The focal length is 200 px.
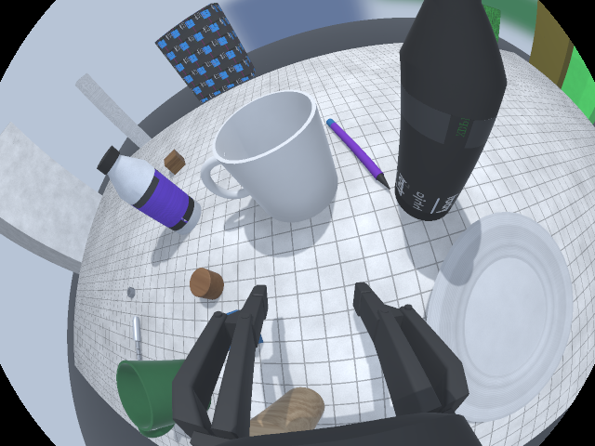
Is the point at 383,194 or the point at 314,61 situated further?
the point at 314,61

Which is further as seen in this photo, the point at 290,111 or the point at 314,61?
the point at 314,61

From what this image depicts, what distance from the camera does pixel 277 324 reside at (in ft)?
0.546

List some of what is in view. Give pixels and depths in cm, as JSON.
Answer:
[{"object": "plate", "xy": [487, 308], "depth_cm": 10.6}, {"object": "pen", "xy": [358, 152], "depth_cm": 20.6}, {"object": "bottle", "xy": [445, 103], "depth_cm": 6.6}, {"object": "mug", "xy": [283, 170], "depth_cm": 13.9}, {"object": "cylinder", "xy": [289, 413], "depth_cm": 8.7}]

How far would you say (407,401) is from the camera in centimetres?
4.5

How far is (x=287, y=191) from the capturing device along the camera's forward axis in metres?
0.159

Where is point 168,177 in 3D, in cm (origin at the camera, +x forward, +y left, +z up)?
(34.5, 25.7, 9.2)

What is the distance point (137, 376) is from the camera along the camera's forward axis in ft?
0.414

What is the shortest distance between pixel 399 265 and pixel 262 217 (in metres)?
0.146

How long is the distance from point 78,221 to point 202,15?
2.276 m

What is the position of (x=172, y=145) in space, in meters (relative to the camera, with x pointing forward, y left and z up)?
(0.413, 0.307, 0.191)

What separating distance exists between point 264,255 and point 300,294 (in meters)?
0.054

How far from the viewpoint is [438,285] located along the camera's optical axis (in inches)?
4.81

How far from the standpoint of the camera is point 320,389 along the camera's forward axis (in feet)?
0.424

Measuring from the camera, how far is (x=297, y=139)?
0.408 feet

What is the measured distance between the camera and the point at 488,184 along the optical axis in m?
0.149

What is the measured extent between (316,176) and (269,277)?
10.3 centimetres

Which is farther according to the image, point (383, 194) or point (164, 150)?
point (164, 150)
